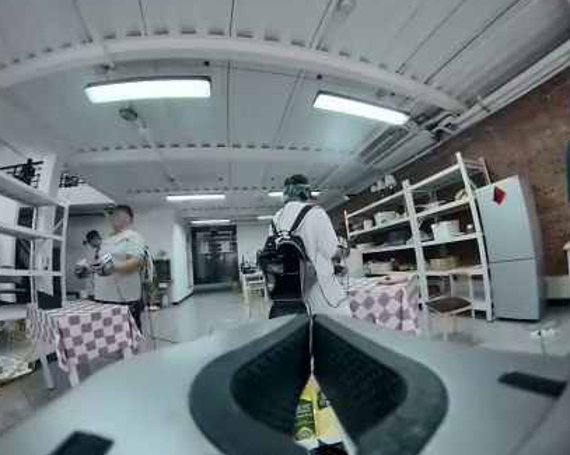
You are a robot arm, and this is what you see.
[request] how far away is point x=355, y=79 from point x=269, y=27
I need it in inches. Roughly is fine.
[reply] 38 inches
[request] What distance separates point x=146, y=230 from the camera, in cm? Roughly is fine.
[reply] 515 centimetres
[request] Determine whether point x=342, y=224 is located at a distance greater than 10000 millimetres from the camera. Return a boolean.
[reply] False
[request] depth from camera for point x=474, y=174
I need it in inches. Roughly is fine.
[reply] 88 inches
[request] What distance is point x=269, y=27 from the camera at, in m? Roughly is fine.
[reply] 1.37 metres
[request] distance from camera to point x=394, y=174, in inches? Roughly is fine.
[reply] 154 inches
